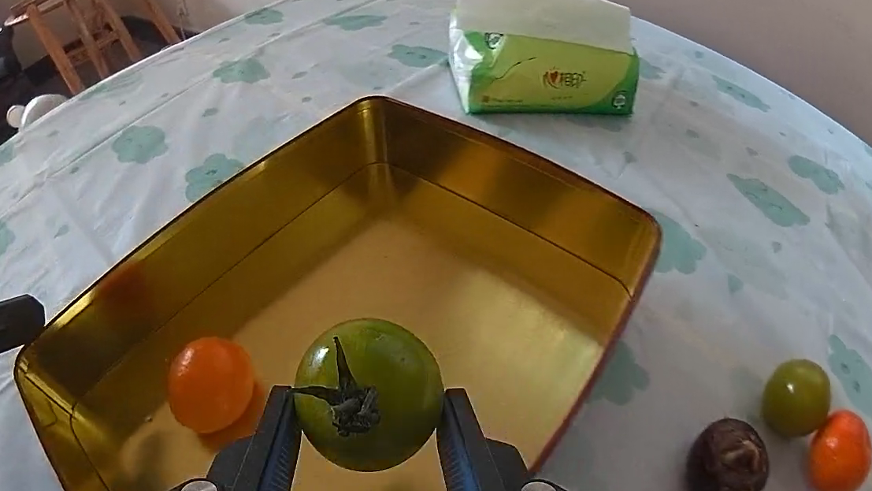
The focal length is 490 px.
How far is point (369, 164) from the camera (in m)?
0.284
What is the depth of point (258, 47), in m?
0.445
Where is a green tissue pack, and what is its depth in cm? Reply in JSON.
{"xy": [528, 44], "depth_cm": 28.9}
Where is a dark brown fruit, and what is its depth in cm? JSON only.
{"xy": [729, 464], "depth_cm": 13.5}
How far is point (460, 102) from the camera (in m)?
0.340
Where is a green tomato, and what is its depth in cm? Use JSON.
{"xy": [370, 414], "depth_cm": 10.3}
